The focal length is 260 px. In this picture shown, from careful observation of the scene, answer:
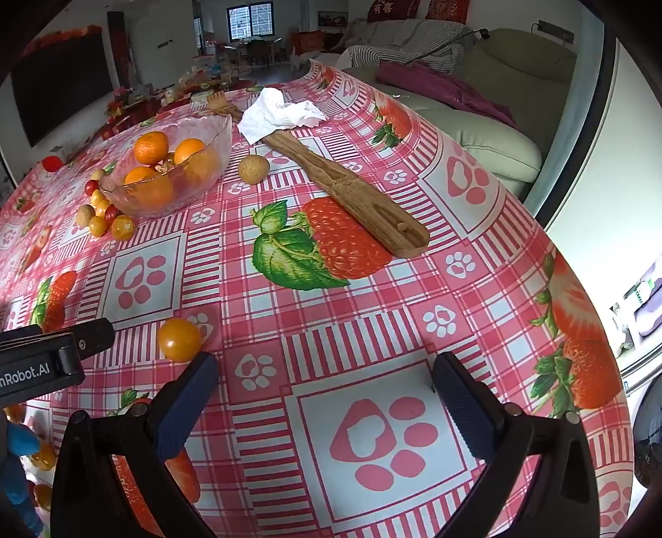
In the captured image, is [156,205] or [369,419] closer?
[369,419]

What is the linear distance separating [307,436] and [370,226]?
0.123m

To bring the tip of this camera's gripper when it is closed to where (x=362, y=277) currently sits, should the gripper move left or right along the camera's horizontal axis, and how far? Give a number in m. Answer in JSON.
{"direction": "right", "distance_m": 0.020}

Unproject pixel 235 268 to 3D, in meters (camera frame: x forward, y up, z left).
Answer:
(0.145, 0.009, 0.053)

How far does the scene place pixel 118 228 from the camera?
5.95 inches

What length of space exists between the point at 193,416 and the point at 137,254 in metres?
0.139

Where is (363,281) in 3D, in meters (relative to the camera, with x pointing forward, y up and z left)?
(0.140, 0.001, -0.022)

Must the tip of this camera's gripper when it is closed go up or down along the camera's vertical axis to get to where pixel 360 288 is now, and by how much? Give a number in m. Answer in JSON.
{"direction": "up", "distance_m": 0.033}

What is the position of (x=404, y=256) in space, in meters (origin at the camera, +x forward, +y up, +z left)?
(0.145, 0.015, -0.047)

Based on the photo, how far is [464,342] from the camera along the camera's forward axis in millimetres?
116

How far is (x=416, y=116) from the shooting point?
164 mm

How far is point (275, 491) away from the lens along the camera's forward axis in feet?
0.263

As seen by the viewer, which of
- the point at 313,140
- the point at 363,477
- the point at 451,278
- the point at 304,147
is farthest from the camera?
the point at 313,140

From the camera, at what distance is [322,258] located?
0.149 meters

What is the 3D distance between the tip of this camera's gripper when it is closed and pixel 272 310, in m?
0.036

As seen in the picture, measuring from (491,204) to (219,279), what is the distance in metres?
0.172

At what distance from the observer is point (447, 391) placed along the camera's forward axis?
90mm

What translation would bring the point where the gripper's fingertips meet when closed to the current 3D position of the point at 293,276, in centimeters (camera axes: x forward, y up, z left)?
(1.2, 4.0, 1.8)

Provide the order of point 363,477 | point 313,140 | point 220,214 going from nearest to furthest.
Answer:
point 363,477, point 220,214, point 313,140

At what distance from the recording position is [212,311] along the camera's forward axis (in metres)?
0.129

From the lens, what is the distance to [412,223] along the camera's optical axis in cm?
15.4

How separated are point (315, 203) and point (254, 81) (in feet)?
6.296

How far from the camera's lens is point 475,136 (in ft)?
1.359

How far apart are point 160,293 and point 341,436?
0.131 m

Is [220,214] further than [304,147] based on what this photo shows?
No

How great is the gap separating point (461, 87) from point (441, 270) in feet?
3.026

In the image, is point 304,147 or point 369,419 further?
point 304,147
